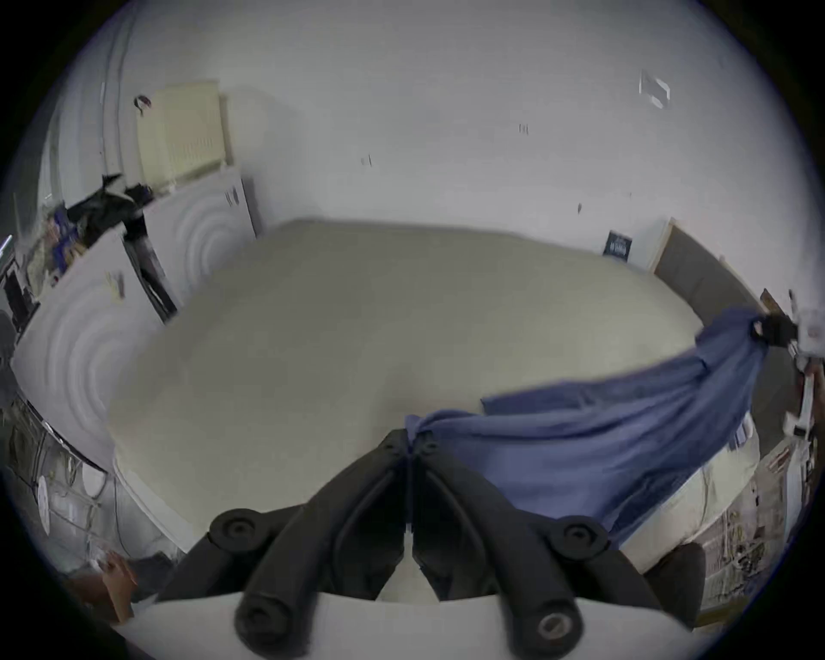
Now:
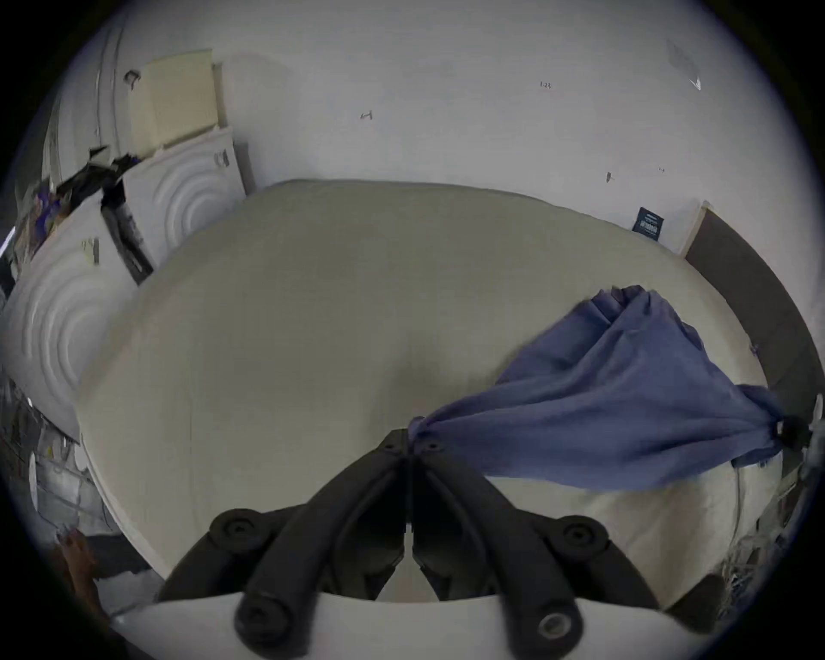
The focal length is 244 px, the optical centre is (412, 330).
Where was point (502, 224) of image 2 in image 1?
[487, 267]
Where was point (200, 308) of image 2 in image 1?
[251, 348]
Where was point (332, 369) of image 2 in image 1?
[378, 392]
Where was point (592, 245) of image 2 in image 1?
[562, 277]
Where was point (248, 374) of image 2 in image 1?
[315, 399]
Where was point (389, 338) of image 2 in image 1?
[413, 370]
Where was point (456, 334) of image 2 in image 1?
[457, 364]
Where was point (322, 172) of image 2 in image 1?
[326, 213]
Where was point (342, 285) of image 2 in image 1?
[371, 331]
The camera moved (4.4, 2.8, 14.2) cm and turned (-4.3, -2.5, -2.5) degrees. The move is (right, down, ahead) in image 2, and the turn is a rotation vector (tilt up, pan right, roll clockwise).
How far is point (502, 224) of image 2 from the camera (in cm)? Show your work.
In image 1: (487, 267)
Lens distortion: too large to triangulate
Depth ≈ 54.6 cm
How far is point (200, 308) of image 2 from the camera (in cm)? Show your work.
In image 1: (251, 348)
Lens distortion: too large to triangulate
Depth ≈ 31.1 cm
